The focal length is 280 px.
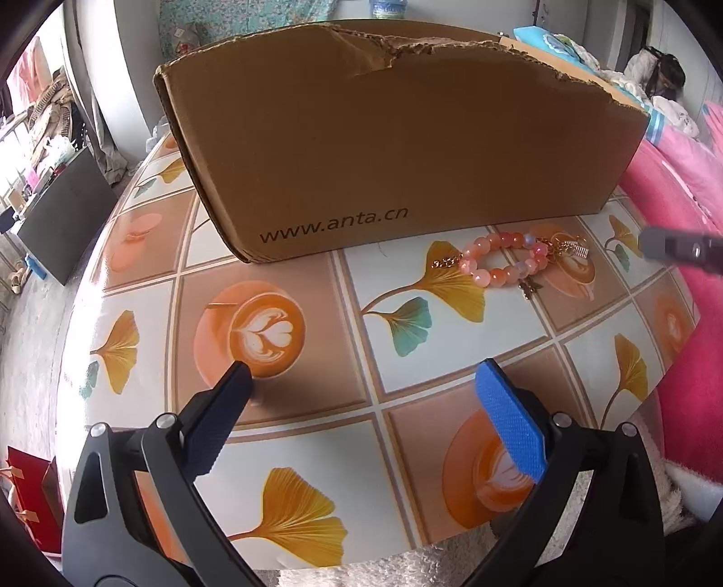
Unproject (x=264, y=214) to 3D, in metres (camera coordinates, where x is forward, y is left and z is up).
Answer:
(0.117, 0.045, 0.033)

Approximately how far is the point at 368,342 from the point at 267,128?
0.318 ft

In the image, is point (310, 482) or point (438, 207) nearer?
point (310, 482)

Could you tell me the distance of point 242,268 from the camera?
145mm

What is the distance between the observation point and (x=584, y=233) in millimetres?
164

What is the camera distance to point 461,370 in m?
0.113

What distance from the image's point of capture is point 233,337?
0.403 feet

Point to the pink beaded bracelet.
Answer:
(502, 262)

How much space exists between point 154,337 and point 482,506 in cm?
18.0

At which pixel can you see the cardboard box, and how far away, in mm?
[407,149], 105 mm

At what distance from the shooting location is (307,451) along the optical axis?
9.5cm

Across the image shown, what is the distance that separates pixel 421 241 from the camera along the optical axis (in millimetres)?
154

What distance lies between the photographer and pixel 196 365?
11.3cm

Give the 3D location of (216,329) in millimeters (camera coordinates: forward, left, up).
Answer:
(125, 74, -21)

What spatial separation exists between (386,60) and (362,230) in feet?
0.284

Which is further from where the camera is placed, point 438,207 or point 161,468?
point 438,207

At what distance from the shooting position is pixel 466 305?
0.132m

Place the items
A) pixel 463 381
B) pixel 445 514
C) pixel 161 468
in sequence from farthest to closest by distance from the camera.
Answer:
pixel 463 381 > pixel 445 514 > pixel 161 468

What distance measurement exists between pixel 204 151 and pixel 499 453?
167 millimetres
